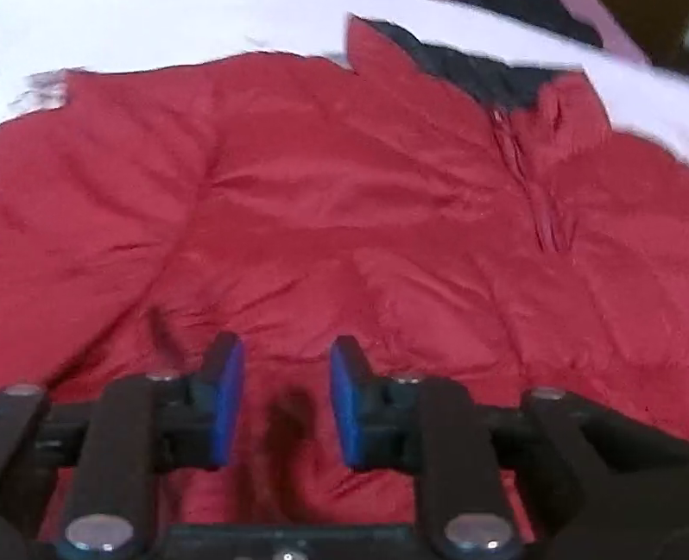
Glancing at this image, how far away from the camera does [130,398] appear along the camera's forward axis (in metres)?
0.094

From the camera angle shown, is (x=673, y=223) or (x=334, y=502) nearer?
(x=334, y=502)

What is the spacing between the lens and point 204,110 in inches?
10.89

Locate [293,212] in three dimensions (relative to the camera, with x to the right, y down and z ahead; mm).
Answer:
(-20, -26, 254)

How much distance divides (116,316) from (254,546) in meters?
0.139

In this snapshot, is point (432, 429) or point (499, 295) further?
point (499, 295)

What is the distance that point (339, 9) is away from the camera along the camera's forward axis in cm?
42.1

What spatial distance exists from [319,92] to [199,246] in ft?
0.401

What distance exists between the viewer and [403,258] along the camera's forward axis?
0.256m

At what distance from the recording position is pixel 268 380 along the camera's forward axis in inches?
7.84

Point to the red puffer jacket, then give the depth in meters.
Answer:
(306,233), 0.249 meters

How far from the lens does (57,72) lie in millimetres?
294

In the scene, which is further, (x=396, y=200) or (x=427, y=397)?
(x=396, y=200)

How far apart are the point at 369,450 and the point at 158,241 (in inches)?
5.42

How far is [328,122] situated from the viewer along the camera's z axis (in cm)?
29.2

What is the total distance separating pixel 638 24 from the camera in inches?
115.16

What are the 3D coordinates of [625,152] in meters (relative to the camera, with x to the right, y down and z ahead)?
(0.175, -0.074, 0.367)

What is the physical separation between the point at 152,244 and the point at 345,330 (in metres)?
0.073
